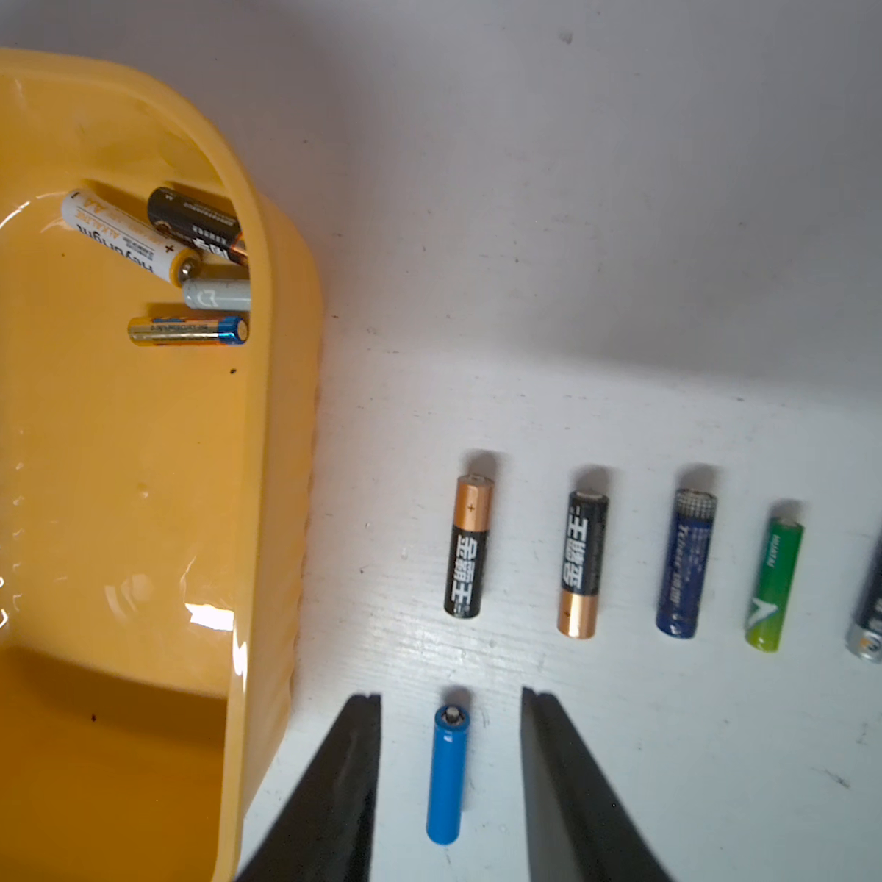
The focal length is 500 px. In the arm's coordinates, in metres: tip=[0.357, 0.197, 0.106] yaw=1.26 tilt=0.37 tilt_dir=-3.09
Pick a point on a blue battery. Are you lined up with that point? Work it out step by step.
Blue battery: at (446, 776)
Going straight down, the gripper lands at: (476, 561)
Offset right in the image ≈ -0.010 m
Offset up in the image ≈ -0.082 m
Image right, in the arm's axes = (cos(yaw), sin(yaw)) = (cos(1.26), sin(1.26)) = (0.306, 0.952)
Image up, in the arm's axes = (-sin(yaw), cos(yaw)) = (-0.952, 0.306)
Move = offset right × image right + offset up × image up = -0.010 × (0.306, 0.952) + (-0.082) × (-0.952, 0.306) = (0.075, -0.035) m
Target = tip + move = (0.357, 0.197) + (0.075, -0.035) = (0.432, 0.162) m
Distance to move = √(0.075² + (-0.035)²) = 0.083 m
Lined up (within 0.02 m)? 0.083 ≥ 0.02, so no
